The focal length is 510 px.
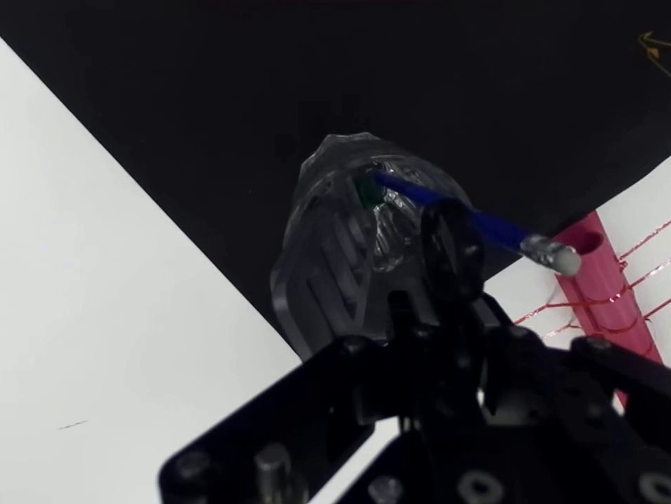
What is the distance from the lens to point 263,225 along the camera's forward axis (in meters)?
0.335

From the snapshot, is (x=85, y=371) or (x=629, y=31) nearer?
(x=629, y=31)

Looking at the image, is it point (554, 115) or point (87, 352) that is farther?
point (87, 352)

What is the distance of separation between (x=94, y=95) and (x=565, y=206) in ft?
1.008

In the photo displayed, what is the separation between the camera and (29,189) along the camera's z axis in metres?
0.317

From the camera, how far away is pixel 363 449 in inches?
16.38

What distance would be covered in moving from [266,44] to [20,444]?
0.339 metres

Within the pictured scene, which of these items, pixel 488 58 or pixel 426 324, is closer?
pixel 426 324

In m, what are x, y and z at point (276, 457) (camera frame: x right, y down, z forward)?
(-0.010, 0.035, 0.086)

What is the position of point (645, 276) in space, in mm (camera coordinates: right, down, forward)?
(239, 19, 382)

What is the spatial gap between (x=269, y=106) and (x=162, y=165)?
0.075 metres

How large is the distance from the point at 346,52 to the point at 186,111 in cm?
10.0

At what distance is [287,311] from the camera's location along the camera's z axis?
6.35 inches

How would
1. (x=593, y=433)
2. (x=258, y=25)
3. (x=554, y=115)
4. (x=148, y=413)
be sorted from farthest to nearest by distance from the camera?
(x=148, y=413) → (x=554, y=115) → (x=258, y=25) → (x=593, y=433)

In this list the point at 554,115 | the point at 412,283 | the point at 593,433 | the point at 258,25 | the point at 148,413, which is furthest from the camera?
the point at 148,413

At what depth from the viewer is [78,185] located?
31.8 centimetres

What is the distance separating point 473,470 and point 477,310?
7.3cm

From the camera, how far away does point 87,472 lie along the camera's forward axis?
403mm

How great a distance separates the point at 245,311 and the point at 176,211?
8.5 cm

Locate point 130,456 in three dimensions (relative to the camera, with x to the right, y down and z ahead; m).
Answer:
(-0.159, 0.159, 0.401)

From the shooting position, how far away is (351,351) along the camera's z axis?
0.116 m

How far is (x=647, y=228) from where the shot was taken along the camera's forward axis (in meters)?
0.366

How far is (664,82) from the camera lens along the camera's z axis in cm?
32.1
